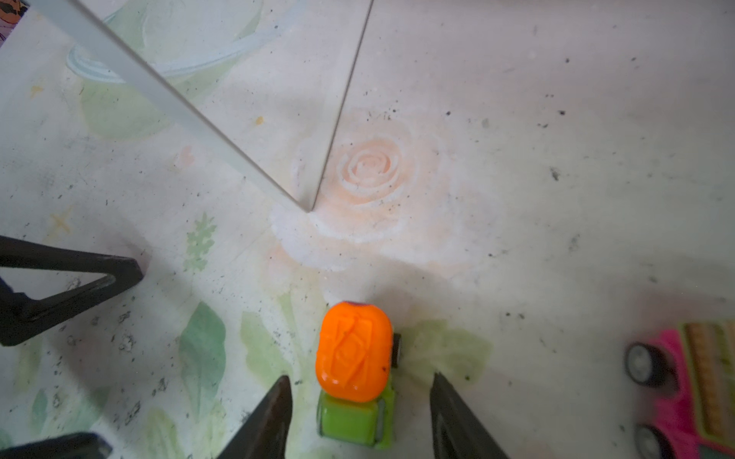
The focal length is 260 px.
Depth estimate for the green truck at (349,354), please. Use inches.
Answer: 3.3in
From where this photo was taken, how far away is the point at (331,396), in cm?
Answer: 8.6cm
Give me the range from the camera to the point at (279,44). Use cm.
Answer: 18.7cm
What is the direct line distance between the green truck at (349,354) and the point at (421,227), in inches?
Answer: 2.7in
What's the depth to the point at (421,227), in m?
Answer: 0.125m
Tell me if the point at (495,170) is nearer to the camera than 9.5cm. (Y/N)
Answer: N
